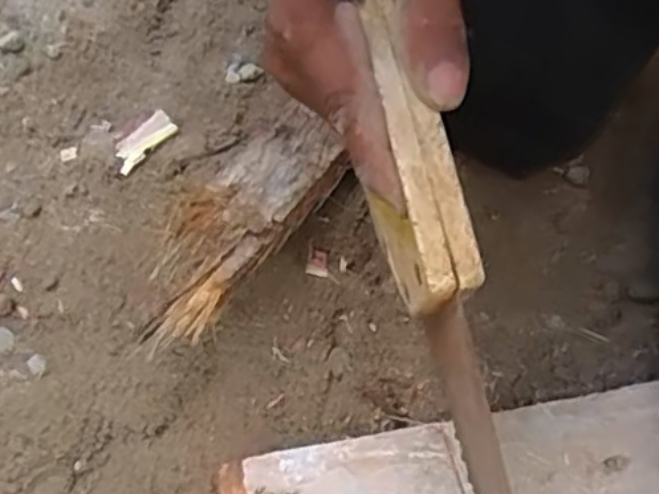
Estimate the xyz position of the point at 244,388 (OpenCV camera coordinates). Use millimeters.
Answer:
(-45, 75, 398)

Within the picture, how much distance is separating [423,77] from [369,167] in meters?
0.036

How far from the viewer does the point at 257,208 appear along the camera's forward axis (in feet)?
1.260

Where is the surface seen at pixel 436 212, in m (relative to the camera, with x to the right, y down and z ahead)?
(0.037, -0.012, 0.268)

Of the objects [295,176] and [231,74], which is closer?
[295,176]

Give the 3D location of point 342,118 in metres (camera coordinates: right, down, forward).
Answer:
(0.004, -0.045, 0.277)

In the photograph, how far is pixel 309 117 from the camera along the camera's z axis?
434 millimetres

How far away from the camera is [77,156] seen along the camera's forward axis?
438 millimetres

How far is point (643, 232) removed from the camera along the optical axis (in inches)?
17.58

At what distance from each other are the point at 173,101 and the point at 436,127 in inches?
8.93

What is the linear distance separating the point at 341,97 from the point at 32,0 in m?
0.292

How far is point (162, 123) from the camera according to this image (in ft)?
1.456

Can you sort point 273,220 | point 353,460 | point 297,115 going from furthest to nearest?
1. point 297,115
2. point 273,220
3. point 353,460

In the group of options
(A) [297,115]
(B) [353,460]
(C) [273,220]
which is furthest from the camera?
(A) [297,115]

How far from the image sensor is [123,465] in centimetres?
37.8

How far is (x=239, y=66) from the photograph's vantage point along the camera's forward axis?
46.7 cm

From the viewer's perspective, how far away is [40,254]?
414 mm

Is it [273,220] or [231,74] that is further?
[231,74]

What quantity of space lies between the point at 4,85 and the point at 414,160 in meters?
0.297

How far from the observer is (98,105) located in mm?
451

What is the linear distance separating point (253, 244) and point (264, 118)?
113 mm

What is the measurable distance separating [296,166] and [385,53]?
5.54 inches

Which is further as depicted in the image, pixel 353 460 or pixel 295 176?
pixel 295 176
